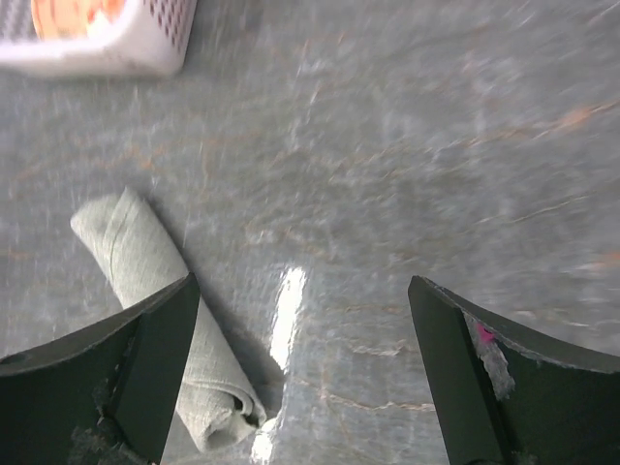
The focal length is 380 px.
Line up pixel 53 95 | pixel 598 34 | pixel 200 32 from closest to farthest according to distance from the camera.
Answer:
pixel 598 34
pixel 200 32
pixel 53 95

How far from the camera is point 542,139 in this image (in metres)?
0.271

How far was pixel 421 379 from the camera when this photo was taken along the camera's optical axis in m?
0.269

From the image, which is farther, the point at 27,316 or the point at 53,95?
the point at 53,95

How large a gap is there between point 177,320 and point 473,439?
0.307ft

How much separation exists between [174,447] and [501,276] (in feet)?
0.967

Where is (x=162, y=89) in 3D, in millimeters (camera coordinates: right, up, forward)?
(-150, 148, 387)

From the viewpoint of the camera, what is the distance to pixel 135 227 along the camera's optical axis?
0.327m

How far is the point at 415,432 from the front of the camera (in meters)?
0.264

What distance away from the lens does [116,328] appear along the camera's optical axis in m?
0.092

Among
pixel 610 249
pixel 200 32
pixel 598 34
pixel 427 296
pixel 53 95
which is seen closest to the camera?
pixel 427 296

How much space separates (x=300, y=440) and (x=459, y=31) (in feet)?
1.133

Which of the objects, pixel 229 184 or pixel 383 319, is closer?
pixel 383 319

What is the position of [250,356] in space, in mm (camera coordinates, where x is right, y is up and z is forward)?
(-47, -101, 310)

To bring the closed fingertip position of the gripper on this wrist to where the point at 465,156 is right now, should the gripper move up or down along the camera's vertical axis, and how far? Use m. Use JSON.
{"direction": "up", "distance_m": 0.079}

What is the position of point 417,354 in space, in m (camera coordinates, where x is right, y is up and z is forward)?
(0.079, -0.087, 0.272)

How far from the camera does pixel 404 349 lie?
276mm

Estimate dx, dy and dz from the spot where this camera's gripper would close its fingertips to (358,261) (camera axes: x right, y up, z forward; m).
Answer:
(0.042, -0.001, 0.148)

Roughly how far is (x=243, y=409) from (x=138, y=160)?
261 mm

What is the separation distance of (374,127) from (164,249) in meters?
0.206

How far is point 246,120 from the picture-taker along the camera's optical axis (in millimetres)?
350

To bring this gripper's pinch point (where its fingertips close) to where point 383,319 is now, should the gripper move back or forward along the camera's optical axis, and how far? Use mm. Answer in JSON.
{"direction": "forward", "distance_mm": 135}

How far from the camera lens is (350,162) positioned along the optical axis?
0.312 m

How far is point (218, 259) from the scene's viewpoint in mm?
334

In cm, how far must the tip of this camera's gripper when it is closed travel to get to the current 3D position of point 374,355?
15.8

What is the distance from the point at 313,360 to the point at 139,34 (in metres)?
0.287

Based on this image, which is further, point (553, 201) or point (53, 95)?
point (53, 95)
